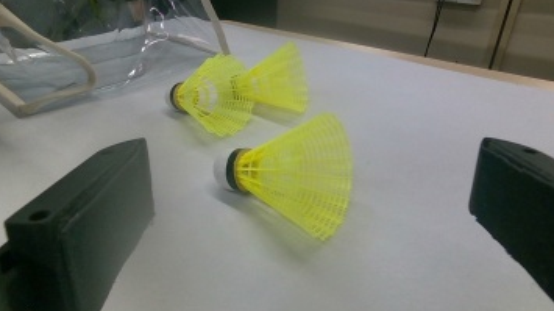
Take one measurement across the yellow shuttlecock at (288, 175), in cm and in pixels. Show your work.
Real size ~ 5.7 cm
Edge pixels: (274, 139), (313, 236)
Apparent size = sqrt((313 - 274)**2 + (236 - 139)**2) = 105 px
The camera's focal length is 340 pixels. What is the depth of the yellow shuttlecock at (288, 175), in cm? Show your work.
Distance = focal length * real size / apparent size = 340 * 5.7 / 105 = 18.5 cm
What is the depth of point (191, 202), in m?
0.207
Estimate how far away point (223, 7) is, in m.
1.180
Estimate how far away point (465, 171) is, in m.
0.231
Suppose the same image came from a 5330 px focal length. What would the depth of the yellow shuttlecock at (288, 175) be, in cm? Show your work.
Distance = focal length * real size / apparent size = 5330 * 5.7 / 105 = 289.3 cm
